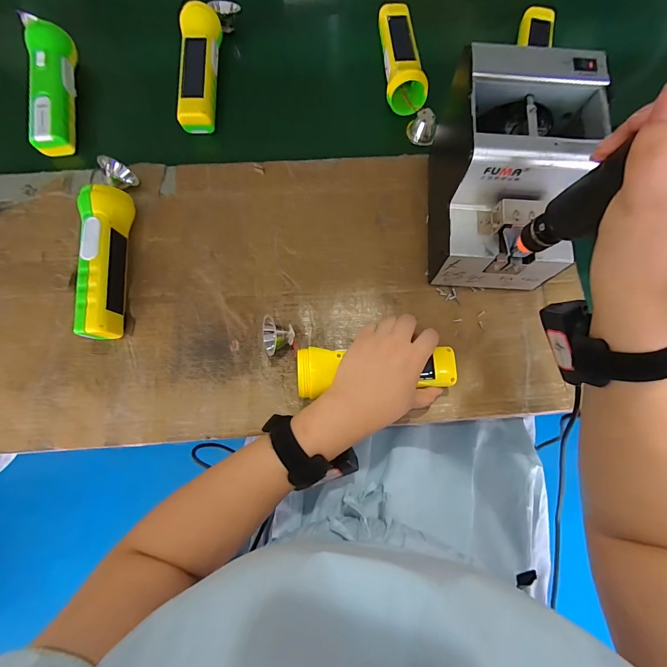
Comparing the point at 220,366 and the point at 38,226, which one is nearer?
the point at 220,366

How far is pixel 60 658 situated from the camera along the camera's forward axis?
185 mm

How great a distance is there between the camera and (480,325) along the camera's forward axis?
0.391 metres

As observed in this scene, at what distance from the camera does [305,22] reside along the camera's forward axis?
2.520ft

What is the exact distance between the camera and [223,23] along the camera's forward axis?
494 mm

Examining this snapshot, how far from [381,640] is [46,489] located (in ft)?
4.632

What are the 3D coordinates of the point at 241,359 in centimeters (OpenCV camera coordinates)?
(-10.2, 3.0, 38.7)

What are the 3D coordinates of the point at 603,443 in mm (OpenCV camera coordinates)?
(206, 84, 252)

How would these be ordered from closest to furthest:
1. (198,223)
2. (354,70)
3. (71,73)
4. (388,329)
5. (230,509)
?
(230,509)
(388,329)
(198,223)
(71,73)
(354,70)

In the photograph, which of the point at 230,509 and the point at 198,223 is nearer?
the point at 230,509

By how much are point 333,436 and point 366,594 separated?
12.1 centimetres

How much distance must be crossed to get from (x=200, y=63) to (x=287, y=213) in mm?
230

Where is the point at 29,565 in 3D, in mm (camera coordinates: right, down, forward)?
(-1005, 769, 1165)

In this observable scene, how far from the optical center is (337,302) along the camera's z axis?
403 mm

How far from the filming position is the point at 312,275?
412 millimetres

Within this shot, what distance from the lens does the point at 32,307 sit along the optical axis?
40.4cm

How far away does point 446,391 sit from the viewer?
37.1 centimetres

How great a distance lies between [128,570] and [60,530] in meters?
1.321

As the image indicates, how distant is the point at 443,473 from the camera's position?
0.421 meters

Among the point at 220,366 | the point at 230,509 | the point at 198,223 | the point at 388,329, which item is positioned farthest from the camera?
the point at 198,223

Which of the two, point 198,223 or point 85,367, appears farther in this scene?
point 198,223

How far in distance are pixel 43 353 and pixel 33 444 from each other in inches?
3.86

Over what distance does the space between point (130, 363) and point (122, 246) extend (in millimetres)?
133
